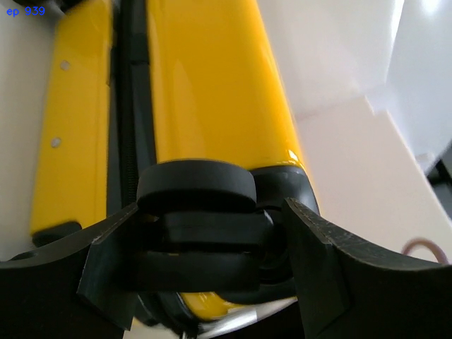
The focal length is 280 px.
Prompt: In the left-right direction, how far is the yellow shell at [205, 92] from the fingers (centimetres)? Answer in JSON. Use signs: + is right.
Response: {"right_cm": -1.2}

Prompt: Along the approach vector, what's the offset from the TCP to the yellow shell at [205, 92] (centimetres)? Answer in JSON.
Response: {"estimate_cm": 11.3}

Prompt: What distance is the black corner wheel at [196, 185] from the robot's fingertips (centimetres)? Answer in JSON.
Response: {"estimate_cm": 4.2}

